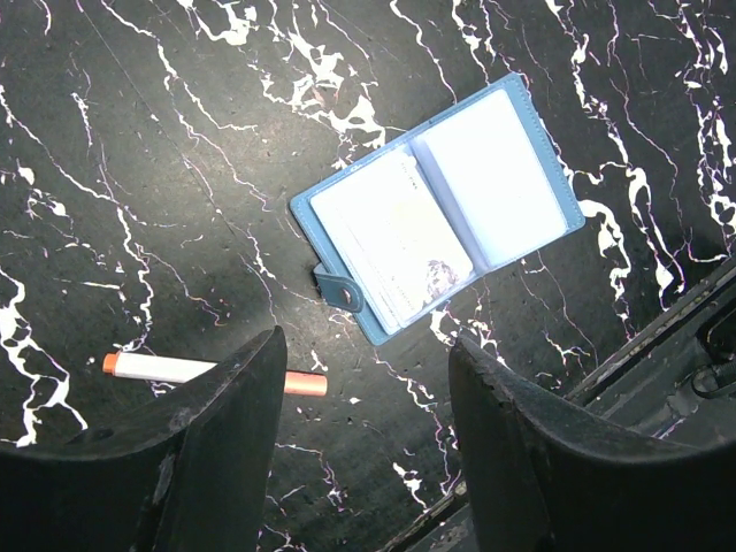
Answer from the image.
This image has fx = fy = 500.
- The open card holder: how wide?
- 101 mm.
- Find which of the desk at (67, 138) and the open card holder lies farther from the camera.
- The open card holder.
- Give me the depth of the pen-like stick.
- 270 mm.
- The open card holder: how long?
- 162 mm.
